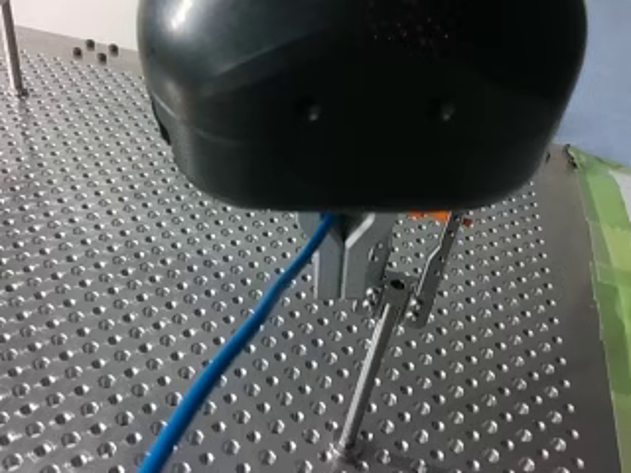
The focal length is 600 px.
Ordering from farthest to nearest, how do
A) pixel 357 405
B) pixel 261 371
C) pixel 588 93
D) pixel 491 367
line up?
pixel 588 93
pixel 491 367
pixel 261 371
pixel 357 405

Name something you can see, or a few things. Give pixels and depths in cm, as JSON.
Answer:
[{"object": "post", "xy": [371, 363], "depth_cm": 28.0}]

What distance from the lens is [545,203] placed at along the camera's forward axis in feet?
1.875

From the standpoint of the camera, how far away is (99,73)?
653 mm

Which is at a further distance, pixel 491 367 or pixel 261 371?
pixel 491 367

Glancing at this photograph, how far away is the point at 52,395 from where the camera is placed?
325 millimetres

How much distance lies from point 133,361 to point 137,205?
0.161 metres

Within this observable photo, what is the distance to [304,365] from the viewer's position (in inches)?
14.47

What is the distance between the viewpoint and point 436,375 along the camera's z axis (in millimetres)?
383

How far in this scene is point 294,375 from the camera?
365mm

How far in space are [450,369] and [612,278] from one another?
0.194 m

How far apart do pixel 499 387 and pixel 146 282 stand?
24.1 centimetres

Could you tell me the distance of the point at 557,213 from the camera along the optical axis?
22.11 inches

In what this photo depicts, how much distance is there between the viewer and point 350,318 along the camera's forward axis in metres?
0.408

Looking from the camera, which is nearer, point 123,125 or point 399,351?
point 399,351

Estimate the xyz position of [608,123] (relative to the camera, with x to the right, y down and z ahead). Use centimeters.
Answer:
(35.5, -13.7, 74.6)

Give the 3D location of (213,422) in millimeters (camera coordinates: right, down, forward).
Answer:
(-56, 103, 326)

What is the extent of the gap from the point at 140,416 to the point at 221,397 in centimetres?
4.6
